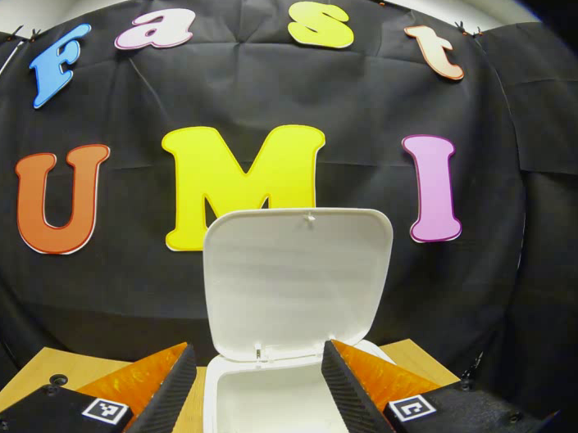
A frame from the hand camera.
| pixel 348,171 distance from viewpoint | 56 cm. |
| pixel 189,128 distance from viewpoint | 47 cm. |
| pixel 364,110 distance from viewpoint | 56 cm. |
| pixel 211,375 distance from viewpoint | 20 cm. |
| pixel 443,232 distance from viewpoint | 57 cm. |
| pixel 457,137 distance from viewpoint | 58 cm. |
